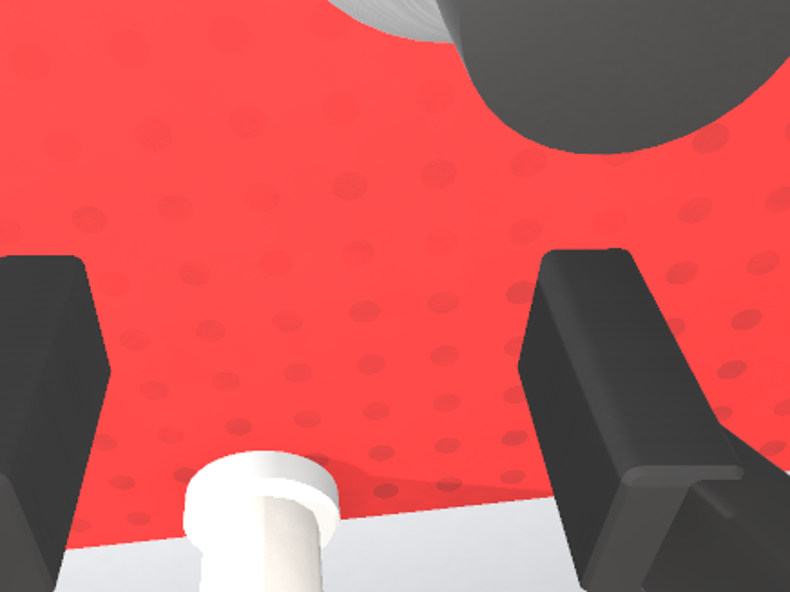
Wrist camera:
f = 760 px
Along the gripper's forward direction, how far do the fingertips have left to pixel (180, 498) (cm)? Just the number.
19.8
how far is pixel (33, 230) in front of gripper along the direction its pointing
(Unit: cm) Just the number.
19.9
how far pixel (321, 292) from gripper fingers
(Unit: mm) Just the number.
279
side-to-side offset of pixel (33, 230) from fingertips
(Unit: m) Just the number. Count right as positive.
-0.118
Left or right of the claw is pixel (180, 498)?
left
